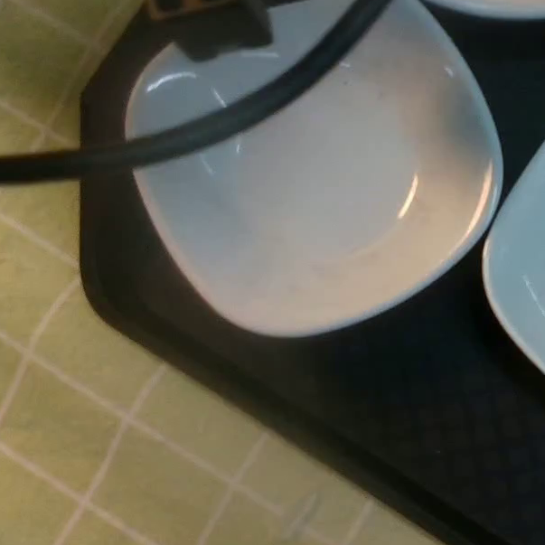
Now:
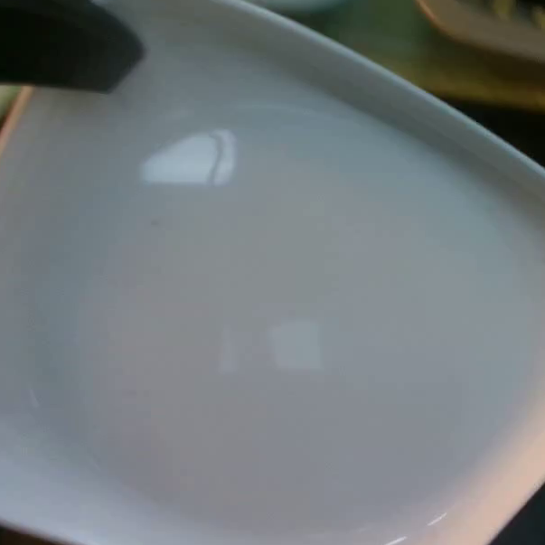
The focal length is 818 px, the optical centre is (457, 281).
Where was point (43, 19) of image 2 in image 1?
out of view
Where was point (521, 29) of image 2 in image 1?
out of view
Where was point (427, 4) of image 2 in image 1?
out of view
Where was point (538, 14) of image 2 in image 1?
out of view
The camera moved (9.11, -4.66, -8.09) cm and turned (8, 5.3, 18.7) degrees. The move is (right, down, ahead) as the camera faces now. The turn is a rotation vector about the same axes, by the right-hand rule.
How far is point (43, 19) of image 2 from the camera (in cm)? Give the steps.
In image 1: out of view, so can't triangulate
Estimated depth ≈ 22.2 cm
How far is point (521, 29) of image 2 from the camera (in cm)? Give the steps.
In image 1: out of view, so can't triangulate
Estimated depth ≈ 34.8 cm
